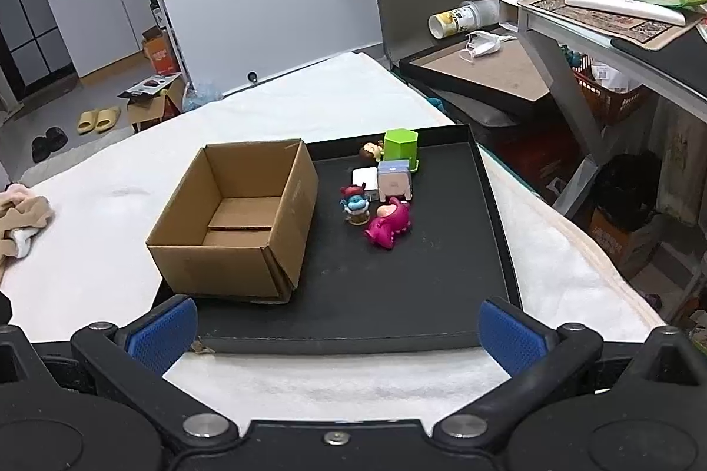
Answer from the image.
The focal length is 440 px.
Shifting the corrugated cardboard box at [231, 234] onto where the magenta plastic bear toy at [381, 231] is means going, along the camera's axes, 19 cm to the right, 1 cm up and 6 cm back.
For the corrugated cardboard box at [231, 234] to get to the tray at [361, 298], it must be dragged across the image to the right.
